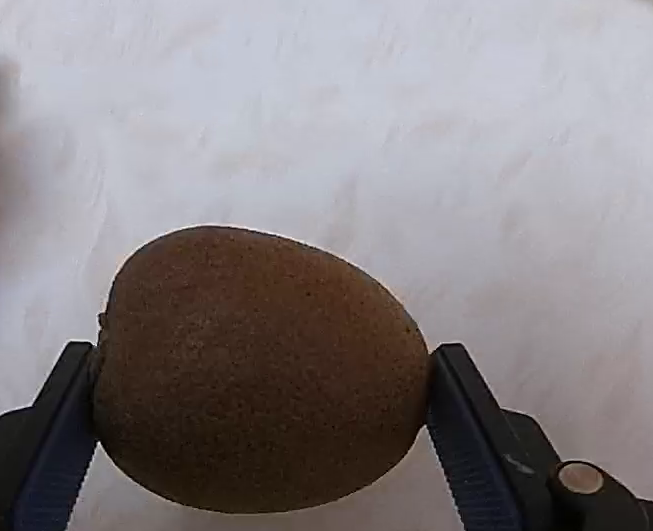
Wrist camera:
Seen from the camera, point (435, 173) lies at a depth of 22.3 cm.
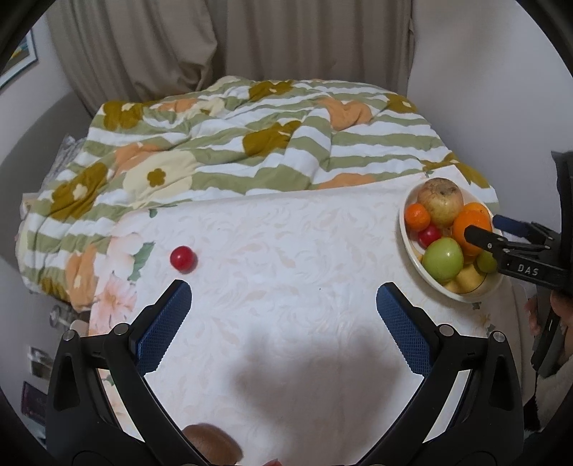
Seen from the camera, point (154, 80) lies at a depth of 91.2 cm.
